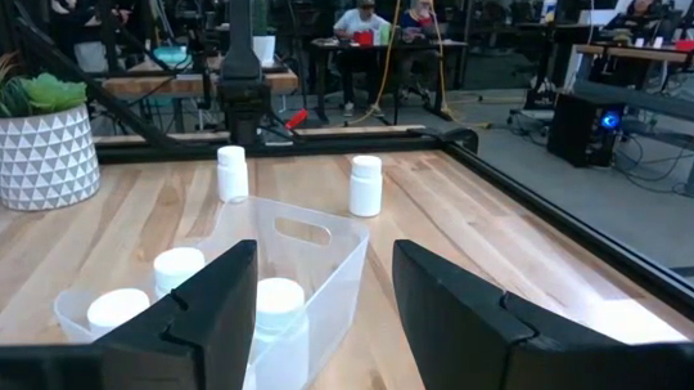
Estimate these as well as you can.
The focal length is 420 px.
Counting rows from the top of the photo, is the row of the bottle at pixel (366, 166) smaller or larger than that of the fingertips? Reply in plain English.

The row number is smaller for the bottle at pixel (366, 166).

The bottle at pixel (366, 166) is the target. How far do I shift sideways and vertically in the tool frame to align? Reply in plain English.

To center the bottle at pixel (366, 166) on the tool axis, the gripper moves 7.6 centimetres right and 9.2 centimetres down.

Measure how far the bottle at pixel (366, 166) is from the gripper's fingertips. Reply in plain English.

The distance from the fingertips to the bottle at pixel (366, 166) is 40.9 centimetres.

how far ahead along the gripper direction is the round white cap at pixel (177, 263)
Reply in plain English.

Along the gripper's pointing direction, the round white cap at pixel (177, 263) lies ahead of the fingertips by 16.3 centimetres.

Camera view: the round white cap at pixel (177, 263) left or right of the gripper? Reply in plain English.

The round white cap at pixel (177, 263) lies to the gripper's left.

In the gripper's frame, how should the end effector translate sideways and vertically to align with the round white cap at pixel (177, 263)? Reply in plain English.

The in-plane displacement from the gripper axis to the round white cap at pixel (177, 263) amounts to 9.4 centimetres left and 9.4 centimetres down.

